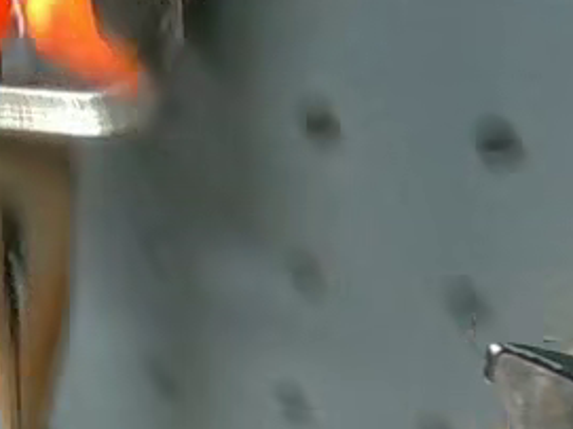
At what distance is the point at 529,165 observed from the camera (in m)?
0.120

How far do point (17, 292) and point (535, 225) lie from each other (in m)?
0.078

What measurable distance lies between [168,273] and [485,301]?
49 millimetres

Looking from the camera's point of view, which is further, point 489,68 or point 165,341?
point 165,341

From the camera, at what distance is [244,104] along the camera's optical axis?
127 millimetres

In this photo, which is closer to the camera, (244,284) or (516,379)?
(516,379)

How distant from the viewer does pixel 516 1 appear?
115 millimetres

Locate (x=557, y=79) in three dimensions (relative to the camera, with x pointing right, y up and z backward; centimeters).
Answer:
(3.4, 1.7, -11.6)

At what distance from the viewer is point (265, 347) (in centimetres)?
14.0

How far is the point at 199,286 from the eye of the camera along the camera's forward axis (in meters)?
0.138

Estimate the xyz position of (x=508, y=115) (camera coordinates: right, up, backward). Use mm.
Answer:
(28, 13, -119)

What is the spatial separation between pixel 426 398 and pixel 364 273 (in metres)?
0.022

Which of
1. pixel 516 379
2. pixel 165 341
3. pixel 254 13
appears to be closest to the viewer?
pixel 516 379

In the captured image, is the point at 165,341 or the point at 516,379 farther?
the point at 165,341

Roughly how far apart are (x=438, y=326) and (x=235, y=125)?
0.140 feet

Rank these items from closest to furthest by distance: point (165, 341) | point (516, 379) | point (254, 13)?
point (516, 379), point (254, 13), point (165, 341)

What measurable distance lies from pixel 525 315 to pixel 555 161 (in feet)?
0.074

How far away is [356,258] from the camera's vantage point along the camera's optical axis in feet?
0.427

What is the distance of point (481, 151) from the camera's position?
12.1 centimetres

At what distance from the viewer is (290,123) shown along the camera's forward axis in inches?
4.98

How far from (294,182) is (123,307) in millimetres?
38

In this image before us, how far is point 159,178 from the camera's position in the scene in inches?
5.23

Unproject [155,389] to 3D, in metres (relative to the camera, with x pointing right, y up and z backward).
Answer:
(-0.023, -0.031, -0.146)
